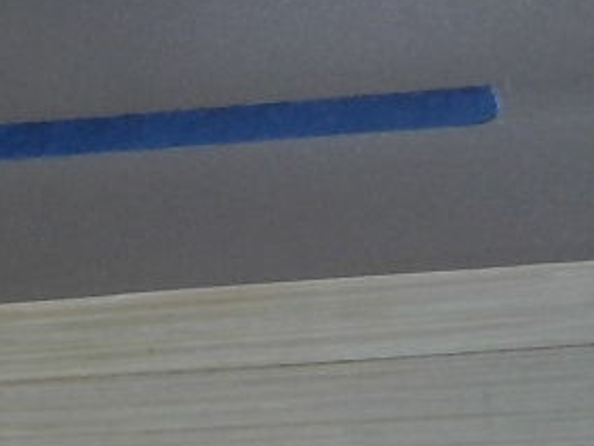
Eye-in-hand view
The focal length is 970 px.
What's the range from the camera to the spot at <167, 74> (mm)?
approx. 262 mm
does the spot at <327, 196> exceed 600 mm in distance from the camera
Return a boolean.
false
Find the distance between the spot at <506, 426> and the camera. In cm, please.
approx. 23.0 cm
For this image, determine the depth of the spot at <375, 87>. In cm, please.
approx. 26.3 cm
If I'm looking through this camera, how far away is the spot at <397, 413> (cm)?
approx. 23.0 cm
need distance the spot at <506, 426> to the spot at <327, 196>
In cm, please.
approx. 7.2 cm
